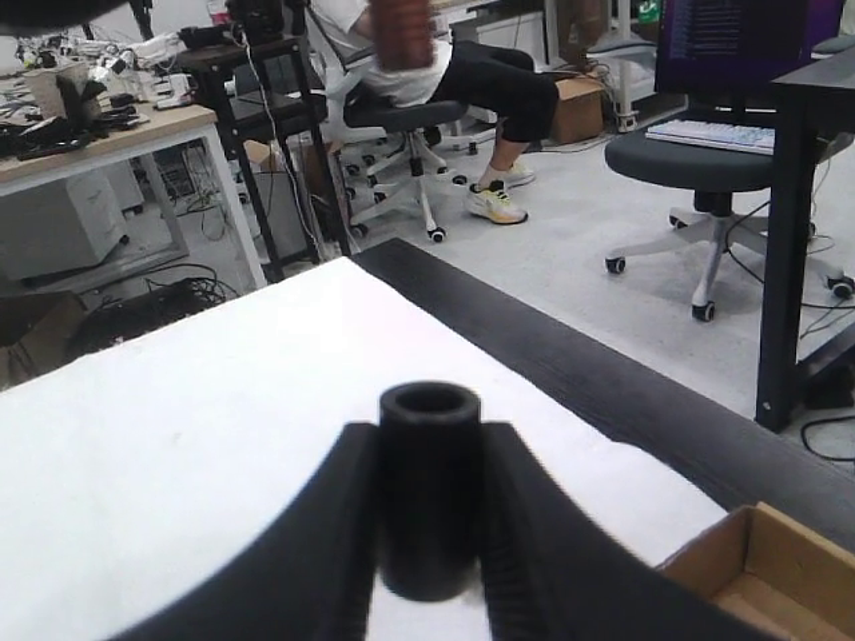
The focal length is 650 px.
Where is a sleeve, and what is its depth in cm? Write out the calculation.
Location: (428, 514)
Edge pixels: (430, 381), (430, 601)
Size in the image = 601 − 381 = 220 px
Physical size ≈ 3.7 cm
Distance from the camera = focal length × physical size / size in the image = 650 × 3.7 / 220 = 10.9 cm
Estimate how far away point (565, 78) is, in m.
3.225
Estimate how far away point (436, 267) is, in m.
0.692
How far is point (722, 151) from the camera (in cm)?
162.0
